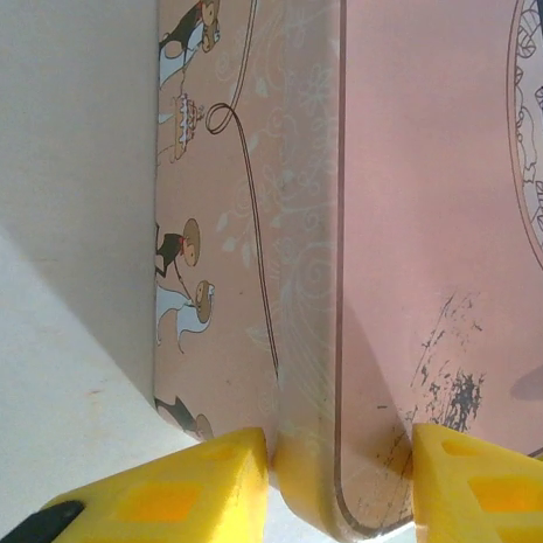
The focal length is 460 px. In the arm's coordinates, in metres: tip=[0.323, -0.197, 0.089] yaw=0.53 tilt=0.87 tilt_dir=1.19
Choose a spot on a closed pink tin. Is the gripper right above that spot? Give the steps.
Closed pink tin: at (444, 210)
Going straight down, the gripper lands at: (335, 450)
Gap right in the image ≈ 0.023 m
Gap up in the image ≈ 0.050 m
Image right, in the arm's axes = (cos(yaw), sin(yaw)) = (cos(0.53), sin(0.53)) = (0.863, 0.506)
Image up, in the arm's axes = (-sin(yaw), cos(yaw)) = (-0.506, 0.863)
Move = gap right × image right + gap up × image up = 0.023 × (0.863, 0.506) + 0.050 × (-0.506, 0.863) = (-0.005, 0.055) m
New position = tip + move = (0.323, -0.197) + (-0.005, 0.055) = (0.318, -0.142) m
Length of the move = √((-0.005)² + 0.055²) = 0.055 m
Lined up (within 0.02 m)? 0.055 ≥ 0.02, so no
